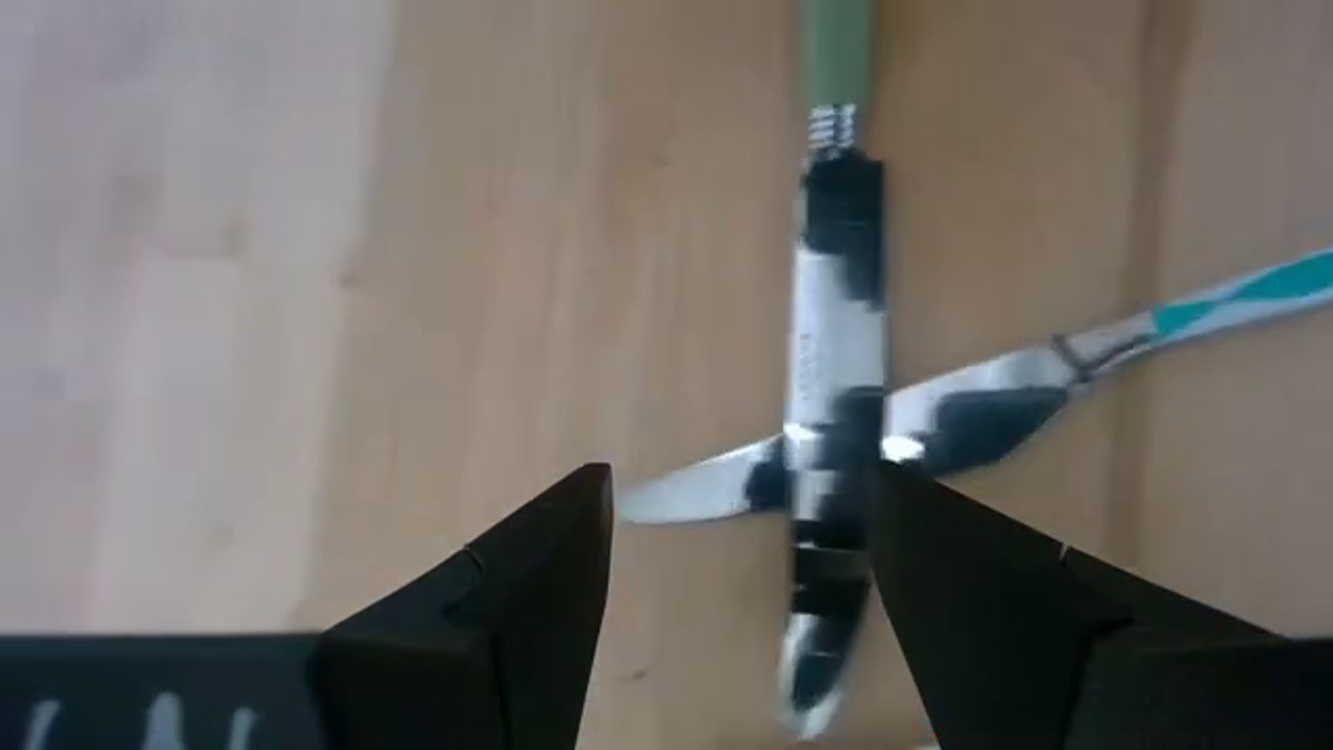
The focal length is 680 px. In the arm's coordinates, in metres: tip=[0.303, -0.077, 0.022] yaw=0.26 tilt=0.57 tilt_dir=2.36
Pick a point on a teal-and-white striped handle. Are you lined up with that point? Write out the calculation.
Teal-and-white striped handle: pixel (1288, 288)
Going straight down, the gripper lands at: (771, 494)
Gap right in the image ~ 0.090 m
Gap up in the image ~ 0.035 m
Image right, in the arm's axes = (cos(yaw), sin(yaw)) = (cos(0.26), sin(0.26)) = (0.966, 0.257)
Image up, in the arm's axes = (-sin(yaw), cos(yaw)) = (-0.257, 0.966)
Move = gap right * image right + gap up * image up = 0.090 * (0.966, 0.257) + 0.035 * (-0.257, 0.966) = (0.078, 0.057) m
Target = tip + move = (0.303, -0.077) + (0.078, 0.057) = (0.381, -0.020) m
Distance to move = sqrt(0.078**2 + 0.057**2) = 0.097 m
Lined up (within 0.02 m)? 0.097 >= 0.02, so no
